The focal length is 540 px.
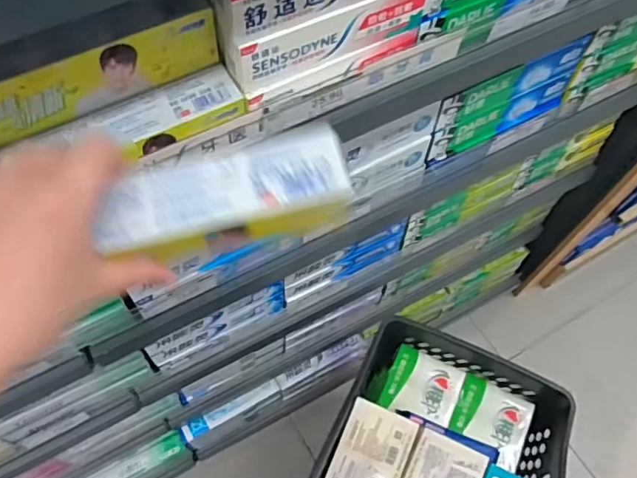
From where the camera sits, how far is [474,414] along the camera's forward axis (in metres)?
1.012

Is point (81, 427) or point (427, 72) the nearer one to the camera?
point (427, 72)

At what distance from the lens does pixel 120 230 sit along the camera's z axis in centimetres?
31.6

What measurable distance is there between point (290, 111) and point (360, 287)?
1.809 ft

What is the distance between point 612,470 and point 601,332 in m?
0.349

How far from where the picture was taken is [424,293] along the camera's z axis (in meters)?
1.253

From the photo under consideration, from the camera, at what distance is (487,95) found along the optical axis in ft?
2.278

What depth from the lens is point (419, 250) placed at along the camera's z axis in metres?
0.983

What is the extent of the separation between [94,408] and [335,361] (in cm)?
57.7

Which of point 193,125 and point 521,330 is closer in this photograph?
point 193,125

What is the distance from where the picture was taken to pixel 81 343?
0.628m

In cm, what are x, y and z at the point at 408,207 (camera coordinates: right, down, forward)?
(13.3, -4.5, 83.1)

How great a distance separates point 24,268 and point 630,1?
0.726 metres

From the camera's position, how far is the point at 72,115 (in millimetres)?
431

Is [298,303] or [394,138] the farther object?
[298,303]

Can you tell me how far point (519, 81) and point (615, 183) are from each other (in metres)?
0.549

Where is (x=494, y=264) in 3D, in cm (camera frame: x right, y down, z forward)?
(41.3, 6.4, 131.2)

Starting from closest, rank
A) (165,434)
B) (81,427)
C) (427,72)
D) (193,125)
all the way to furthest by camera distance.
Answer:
1. (193,125)
2. (427,72)
3. (81,427)
4. (165,434)

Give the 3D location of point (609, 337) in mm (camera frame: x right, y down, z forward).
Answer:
(770, 266, 1481)

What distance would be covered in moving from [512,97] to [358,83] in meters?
0.311

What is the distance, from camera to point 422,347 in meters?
1.075

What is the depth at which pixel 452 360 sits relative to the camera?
3.494 ft

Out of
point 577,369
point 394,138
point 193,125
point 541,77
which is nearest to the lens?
point 193,125
